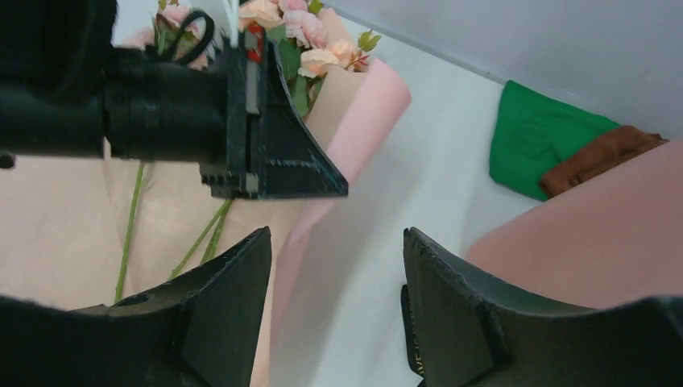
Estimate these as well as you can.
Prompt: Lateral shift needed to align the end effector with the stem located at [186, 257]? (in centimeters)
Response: left by 17.1

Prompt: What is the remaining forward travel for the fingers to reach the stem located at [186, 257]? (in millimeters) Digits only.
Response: 110

